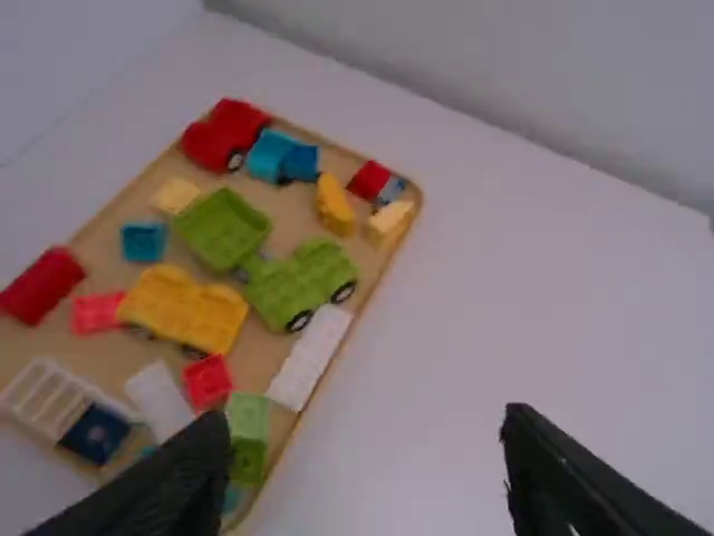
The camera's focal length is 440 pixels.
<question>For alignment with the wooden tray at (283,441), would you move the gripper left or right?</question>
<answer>Left.</answer>
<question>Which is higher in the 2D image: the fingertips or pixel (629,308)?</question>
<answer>Pixel (629,308).</answer>
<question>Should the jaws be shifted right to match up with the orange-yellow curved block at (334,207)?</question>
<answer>No.</answer>
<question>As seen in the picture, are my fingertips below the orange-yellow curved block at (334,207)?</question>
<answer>Yes.</answer>
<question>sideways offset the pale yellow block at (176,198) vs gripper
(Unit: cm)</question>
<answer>Left by 18.2 cm.</answer>
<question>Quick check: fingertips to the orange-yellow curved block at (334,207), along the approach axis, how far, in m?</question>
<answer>~0.332 m.</answer>
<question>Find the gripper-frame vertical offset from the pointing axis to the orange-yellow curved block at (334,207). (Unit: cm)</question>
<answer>Down by 5.5 cm.</answer>
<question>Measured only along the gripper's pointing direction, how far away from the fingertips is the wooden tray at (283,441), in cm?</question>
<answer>~17.2 cm.</answer>
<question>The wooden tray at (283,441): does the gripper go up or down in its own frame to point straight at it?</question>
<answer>Down.</answer>
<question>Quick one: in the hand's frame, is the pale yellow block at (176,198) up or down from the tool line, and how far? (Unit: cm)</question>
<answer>Down by 4.7 cm.</answer>
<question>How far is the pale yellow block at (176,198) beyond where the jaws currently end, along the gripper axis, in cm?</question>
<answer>~33.4 cm.</answer>
